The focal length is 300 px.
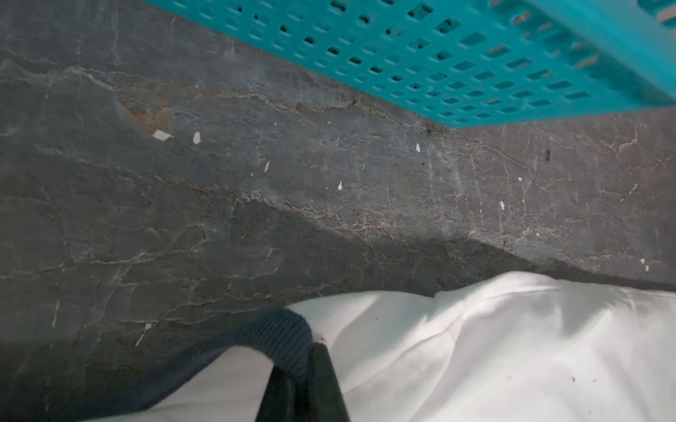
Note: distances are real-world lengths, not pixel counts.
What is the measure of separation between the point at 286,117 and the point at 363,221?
6.5 cm

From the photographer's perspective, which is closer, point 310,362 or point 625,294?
point 310,362

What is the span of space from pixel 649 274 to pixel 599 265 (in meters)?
0.07

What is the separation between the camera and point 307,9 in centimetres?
10.8

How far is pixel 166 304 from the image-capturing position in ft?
0.38

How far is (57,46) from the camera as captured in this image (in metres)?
0.11

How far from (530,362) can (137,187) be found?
225mm

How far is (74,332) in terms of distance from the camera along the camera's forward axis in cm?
10.1

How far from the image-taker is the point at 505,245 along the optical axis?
209 mm

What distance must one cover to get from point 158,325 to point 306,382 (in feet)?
0.23

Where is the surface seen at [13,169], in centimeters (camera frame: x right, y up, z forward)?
(-12.1, 1.4, 9.7)

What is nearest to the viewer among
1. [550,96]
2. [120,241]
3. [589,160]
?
[120,241]

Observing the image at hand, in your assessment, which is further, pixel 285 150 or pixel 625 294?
pixel 625 294

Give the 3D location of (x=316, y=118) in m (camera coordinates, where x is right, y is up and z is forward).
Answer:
(-0.012, 0.047, 0.158)

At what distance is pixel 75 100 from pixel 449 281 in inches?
7.97

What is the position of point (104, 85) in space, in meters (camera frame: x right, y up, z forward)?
(-0.099, 0.050, 0.114)

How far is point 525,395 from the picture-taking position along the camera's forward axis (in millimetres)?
188

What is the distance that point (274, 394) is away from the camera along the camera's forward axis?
0.244 feet

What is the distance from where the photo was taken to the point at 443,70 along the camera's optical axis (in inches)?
5.04

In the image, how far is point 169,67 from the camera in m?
0.13

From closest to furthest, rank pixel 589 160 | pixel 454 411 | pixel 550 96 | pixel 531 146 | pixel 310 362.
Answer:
pixel 310 362 → pixel 550 96 → pixel 454 411 → pixel 531 146 → pixel 589 160

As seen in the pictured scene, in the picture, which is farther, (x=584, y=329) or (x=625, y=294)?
(x=625, y=294)

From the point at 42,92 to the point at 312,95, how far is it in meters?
0.12
